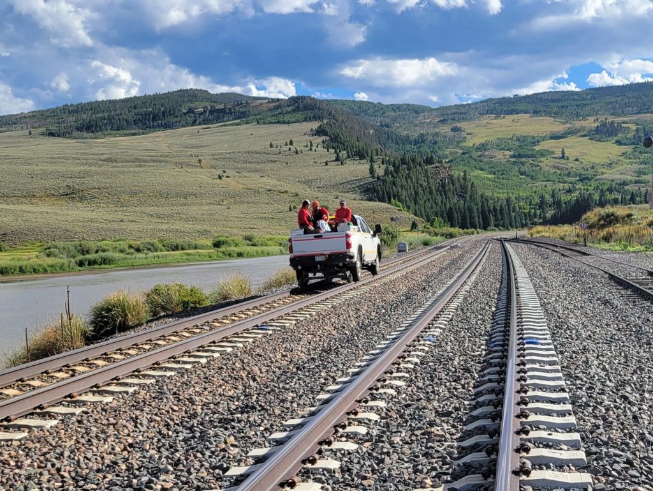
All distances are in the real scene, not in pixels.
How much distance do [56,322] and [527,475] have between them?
11426 mm

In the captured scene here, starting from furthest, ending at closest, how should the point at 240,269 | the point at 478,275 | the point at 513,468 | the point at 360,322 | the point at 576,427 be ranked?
the point at 240,269 → the point at 478,275 → the point at 360,322 → the point at 576,427 → the point at 513,468

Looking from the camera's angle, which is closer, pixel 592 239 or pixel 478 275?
pixel 478 275

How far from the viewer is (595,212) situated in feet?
244

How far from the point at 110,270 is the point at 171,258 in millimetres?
7949

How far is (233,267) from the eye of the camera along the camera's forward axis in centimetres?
4184

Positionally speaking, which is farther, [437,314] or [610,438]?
[437,314]

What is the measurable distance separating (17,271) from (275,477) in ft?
142

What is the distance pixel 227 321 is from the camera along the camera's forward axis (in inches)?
476

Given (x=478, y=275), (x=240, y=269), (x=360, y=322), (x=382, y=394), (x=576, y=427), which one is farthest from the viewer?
(x=240, y=269)

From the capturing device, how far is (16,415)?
19.9 feet

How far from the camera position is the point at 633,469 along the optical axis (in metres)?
4.37

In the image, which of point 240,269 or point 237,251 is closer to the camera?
point 240,269

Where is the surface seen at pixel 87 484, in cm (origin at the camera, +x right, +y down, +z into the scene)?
(-167, 167, 450)

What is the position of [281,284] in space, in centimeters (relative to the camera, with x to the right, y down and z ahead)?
(-158, 137, 2256)

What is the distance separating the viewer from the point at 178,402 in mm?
6641

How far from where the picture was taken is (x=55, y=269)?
4503 cm

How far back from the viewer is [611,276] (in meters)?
20.0

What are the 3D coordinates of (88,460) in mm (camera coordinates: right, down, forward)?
(-1842, 1667, 4977)

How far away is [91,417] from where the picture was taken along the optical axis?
6.12 meters

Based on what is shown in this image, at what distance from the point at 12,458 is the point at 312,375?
350 cm

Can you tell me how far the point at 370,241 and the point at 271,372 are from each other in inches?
513

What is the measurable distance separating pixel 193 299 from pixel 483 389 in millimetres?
12175
